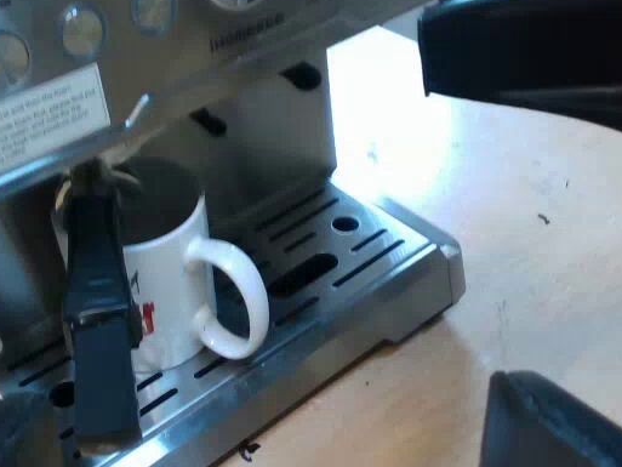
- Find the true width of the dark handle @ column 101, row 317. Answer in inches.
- 1.1in
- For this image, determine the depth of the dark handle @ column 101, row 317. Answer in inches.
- 10.2in
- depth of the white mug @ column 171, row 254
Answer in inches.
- 14.4in
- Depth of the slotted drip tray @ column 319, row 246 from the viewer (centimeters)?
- 49.4cm
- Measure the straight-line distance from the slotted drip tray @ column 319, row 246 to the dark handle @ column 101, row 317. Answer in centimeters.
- 25.7cm
